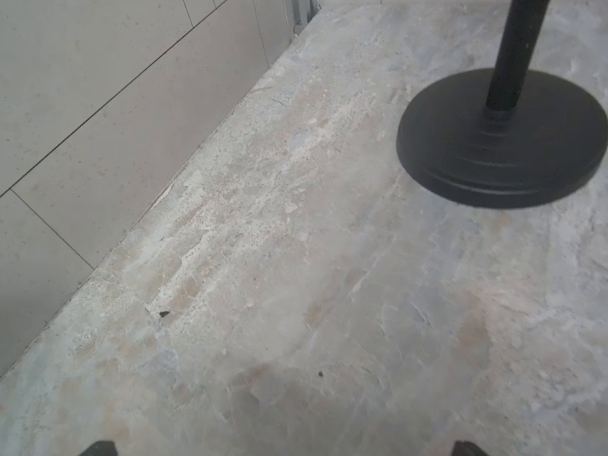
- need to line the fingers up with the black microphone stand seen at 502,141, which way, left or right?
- right
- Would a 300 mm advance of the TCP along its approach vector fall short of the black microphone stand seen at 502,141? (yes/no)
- No.
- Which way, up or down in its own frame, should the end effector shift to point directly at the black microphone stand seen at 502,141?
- Up.
